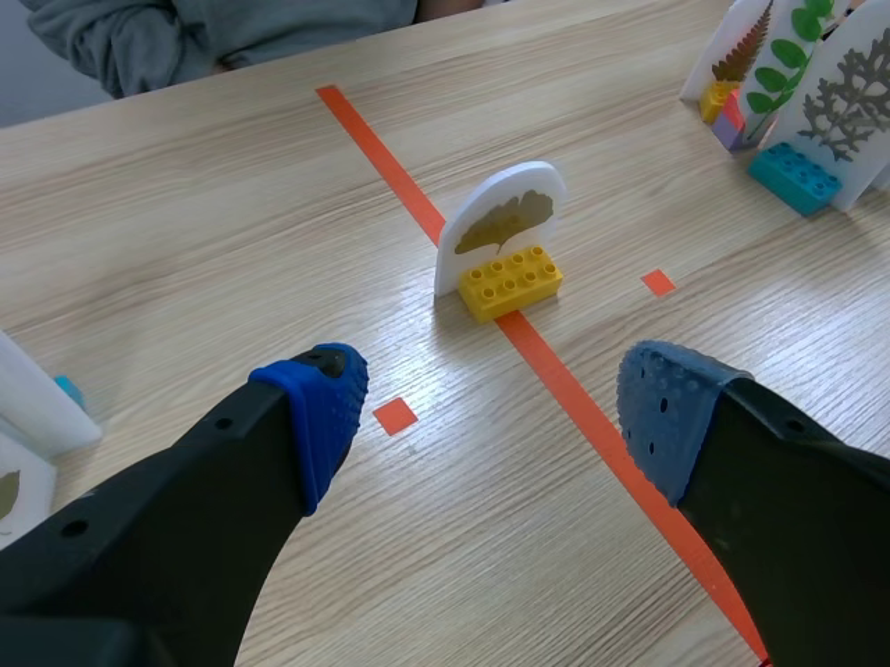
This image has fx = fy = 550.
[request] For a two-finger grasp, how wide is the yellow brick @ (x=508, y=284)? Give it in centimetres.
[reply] 3.7 cm
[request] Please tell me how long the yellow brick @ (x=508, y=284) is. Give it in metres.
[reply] 0.067 m
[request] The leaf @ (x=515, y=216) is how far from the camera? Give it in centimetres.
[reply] 34.0 cm
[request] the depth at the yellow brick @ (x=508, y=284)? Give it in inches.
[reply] 14.4 in
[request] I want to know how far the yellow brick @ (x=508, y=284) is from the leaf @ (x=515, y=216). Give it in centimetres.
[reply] 4.7 cm
